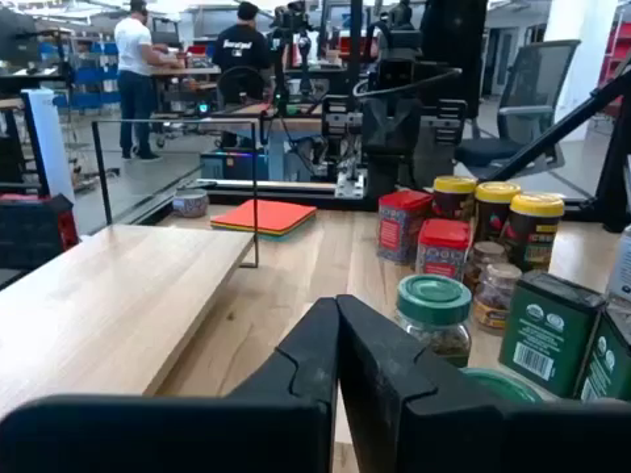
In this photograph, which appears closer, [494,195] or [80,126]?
[494,195]

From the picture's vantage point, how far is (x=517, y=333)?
0.343 m

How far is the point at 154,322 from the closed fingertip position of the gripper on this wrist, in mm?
272

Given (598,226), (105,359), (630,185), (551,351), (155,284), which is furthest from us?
(598,226)

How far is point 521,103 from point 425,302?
2707mm

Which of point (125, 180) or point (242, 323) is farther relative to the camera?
point (125, 180)

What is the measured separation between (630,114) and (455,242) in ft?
1.422

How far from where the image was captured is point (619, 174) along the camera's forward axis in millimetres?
671

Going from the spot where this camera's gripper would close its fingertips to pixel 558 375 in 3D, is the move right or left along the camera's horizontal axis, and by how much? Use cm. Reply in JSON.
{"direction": "right", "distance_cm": 17.4}

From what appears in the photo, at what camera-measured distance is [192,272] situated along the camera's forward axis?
42.6 centimetres

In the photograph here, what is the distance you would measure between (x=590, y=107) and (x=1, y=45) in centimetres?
454.5

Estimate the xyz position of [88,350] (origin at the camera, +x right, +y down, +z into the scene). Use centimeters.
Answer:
(-16.8, 8.4, 30.4)

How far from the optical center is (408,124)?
53.5 cm

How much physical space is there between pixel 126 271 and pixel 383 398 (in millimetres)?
412

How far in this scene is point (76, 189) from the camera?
135.46 inches

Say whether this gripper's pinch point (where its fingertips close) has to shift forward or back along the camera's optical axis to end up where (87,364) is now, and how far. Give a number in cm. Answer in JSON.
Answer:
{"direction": "forward", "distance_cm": 17.8}

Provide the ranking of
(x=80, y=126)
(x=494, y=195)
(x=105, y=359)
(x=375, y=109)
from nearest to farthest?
(x=105, y=359) → (x=494, y=195) → (x=375, y=109) → (x=80, y=126)

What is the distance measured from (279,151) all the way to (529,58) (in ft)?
5.026

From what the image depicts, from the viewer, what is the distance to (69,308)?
35.7 centimetres

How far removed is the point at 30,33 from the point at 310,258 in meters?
4.421

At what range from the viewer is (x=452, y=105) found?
0.553 m

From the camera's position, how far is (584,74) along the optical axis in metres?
3.570

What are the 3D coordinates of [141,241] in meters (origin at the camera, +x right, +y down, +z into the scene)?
(-0.211, 0.006, 0.503)

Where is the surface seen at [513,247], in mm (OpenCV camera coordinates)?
(212, 12, 469)

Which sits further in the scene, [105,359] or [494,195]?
[494,195]

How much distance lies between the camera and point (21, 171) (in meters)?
3.091

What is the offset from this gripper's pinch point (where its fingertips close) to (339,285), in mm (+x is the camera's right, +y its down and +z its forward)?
(24, 38, 394)
